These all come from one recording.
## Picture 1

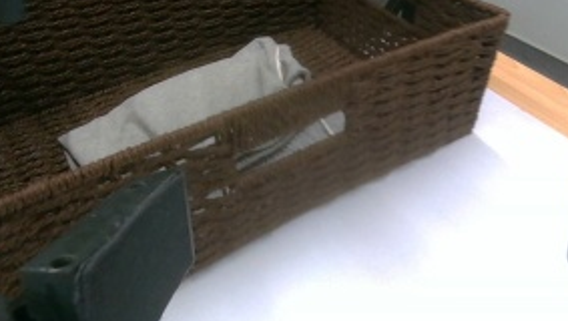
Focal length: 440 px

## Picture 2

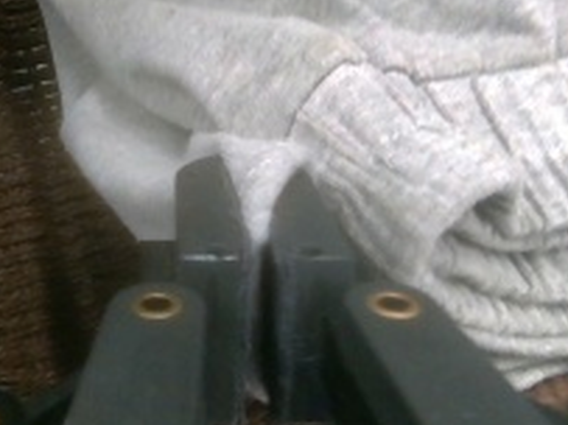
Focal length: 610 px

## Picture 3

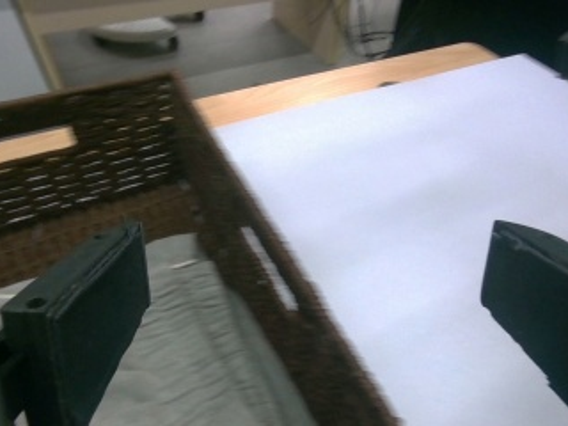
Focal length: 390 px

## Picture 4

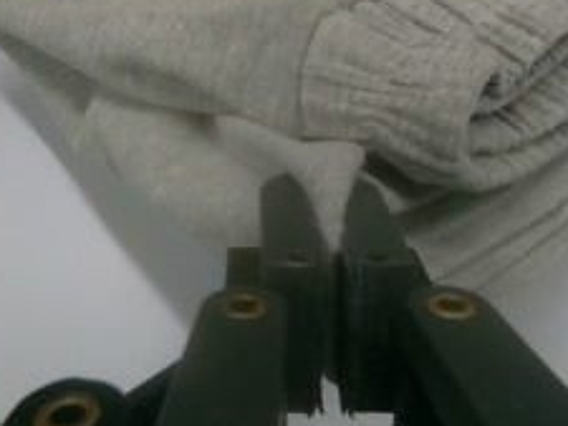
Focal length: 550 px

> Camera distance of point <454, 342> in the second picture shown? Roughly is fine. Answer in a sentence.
Point <454, 342> in the second picture shown is at a depth of 69 millimetres.
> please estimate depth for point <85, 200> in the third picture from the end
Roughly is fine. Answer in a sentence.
Point <85, 200> in the third picture from the end appears at a camera distance of 289 millimetres.
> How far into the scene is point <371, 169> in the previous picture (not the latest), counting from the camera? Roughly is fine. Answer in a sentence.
The camera sees point <371, 169> in the previous picture (not the latest) at a depth of 436 millimetres.
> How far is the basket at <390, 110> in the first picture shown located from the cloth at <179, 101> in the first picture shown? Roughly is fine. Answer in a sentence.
From the basket at <390, 110> in the first picture shown to the cloth at <179, 101> in the first picture shown it is 198 millimetres.
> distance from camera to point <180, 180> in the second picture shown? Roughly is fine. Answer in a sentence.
The scene depth at point <180, 180> in the second picture shown is 102 millimetres.
